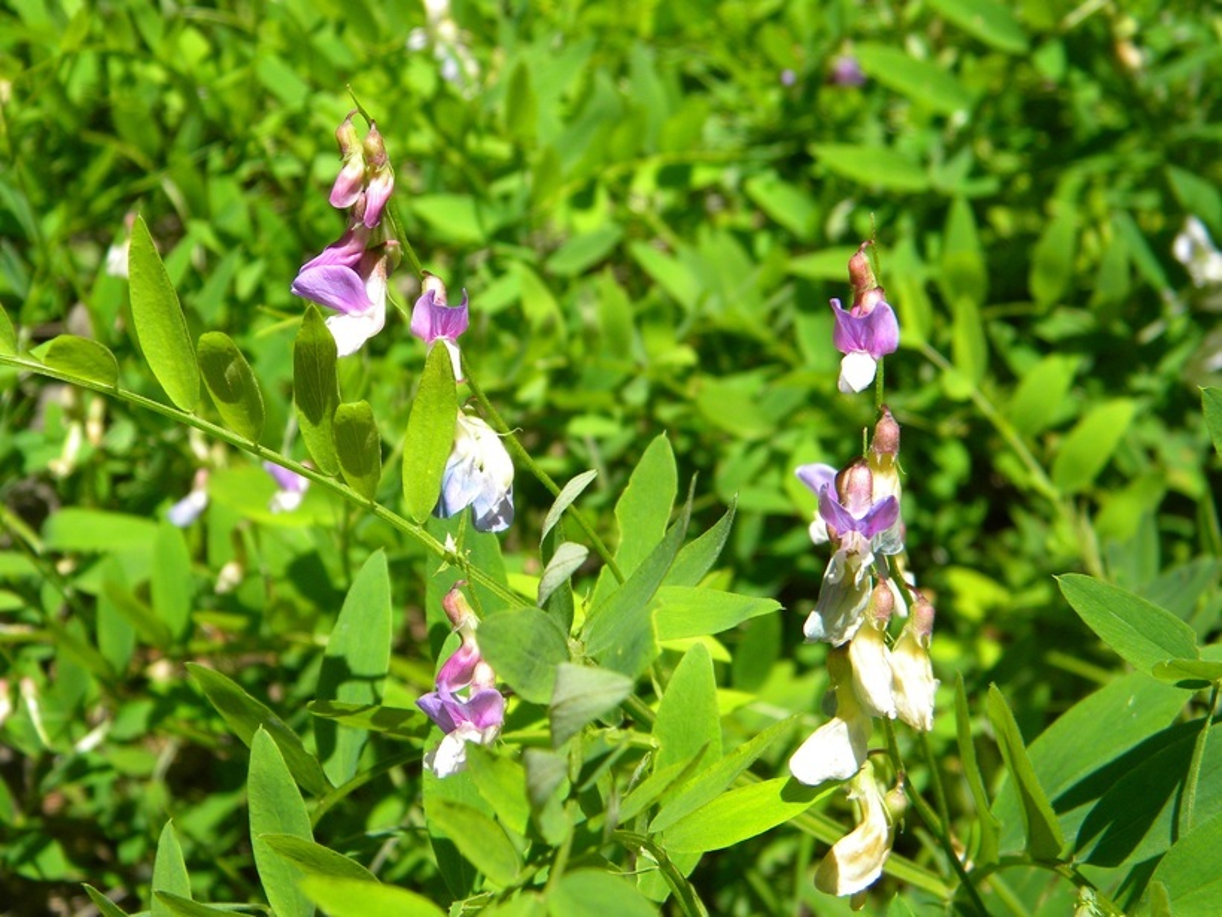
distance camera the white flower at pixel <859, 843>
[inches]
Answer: Approximately 10.7 in.
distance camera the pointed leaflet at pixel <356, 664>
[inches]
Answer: Approximately 12.0 in.
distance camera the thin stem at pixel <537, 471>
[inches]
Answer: Approximately 10.7 in.
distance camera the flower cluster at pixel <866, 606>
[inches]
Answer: Approximately 10.4 in.
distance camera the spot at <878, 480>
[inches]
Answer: Approximately 10.5 in.
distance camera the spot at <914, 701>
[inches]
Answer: Approximately 10.6 in.
